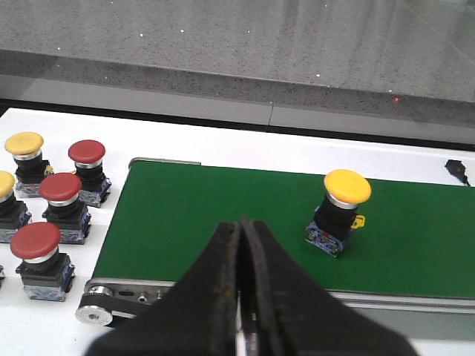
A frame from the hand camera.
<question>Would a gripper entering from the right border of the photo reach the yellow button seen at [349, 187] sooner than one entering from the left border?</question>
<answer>yes</answer>
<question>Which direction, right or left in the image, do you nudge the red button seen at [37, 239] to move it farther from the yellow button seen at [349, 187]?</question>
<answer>left</answer>
